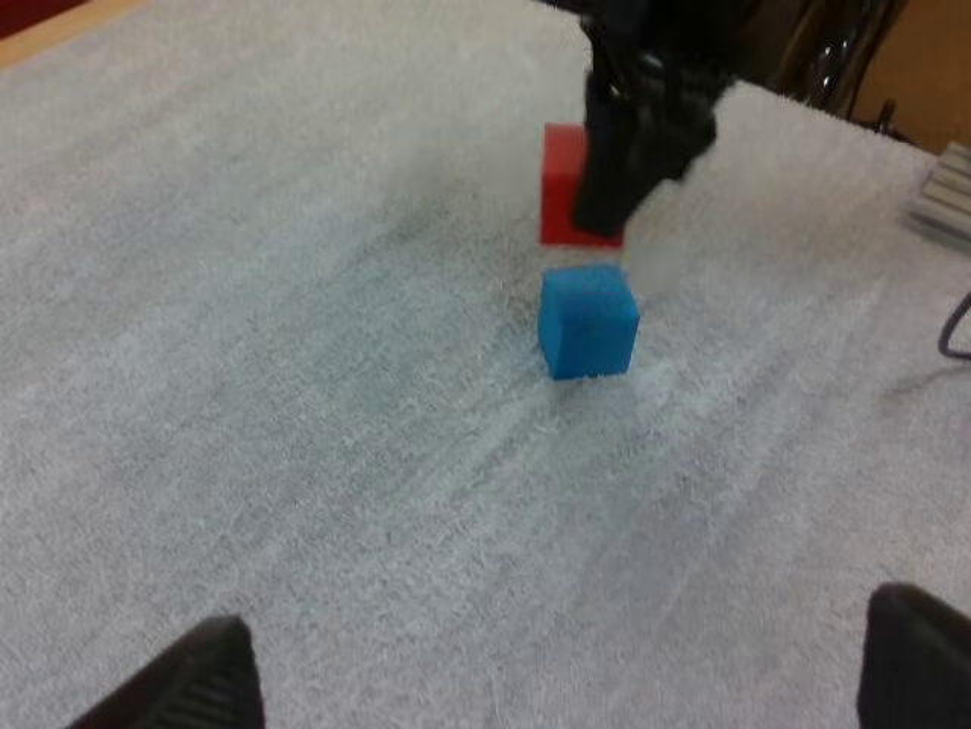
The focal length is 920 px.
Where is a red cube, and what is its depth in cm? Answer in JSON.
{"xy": [565, 155], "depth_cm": 41.3}
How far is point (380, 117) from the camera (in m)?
0.600
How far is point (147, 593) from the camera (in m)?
0.365
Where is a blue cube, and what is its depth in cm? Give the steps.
Location: (587, 307)
Opposite edges: (584, 266), (593, 376)
Size in the image = √((593 − 584)² + (376 − 266)²) = 110 px
Real size ≈ 5.4 cm
Distance = focal length × real size / size in the image = 920 × 5.4 / 110 = 45.2 cm
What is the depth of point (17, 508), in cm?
38.6
